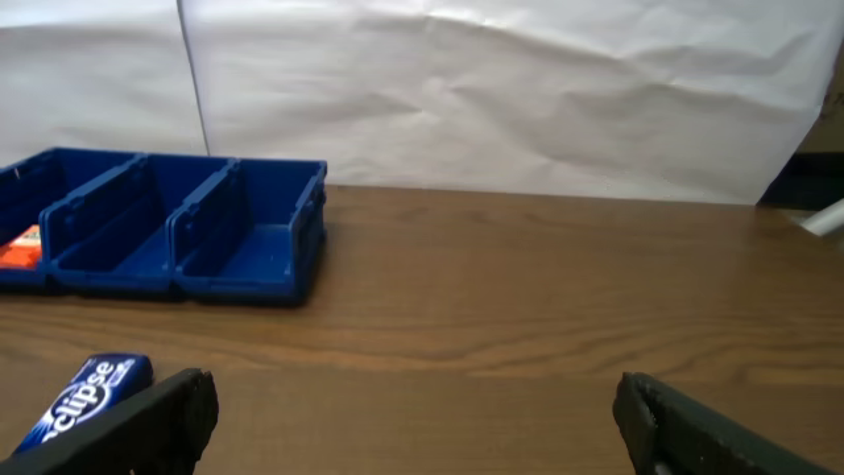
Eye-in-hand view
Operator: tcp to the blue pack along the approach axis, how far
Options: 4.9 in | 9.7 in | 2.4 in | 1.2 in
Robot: 4.9 in
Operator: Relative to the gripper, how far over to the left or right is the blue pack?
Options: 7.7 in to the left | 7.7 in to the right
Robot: 7.7 in to the left
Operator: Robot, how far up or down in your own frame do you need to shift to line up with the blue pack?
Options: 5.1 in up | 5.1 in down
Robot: 5.1 in down
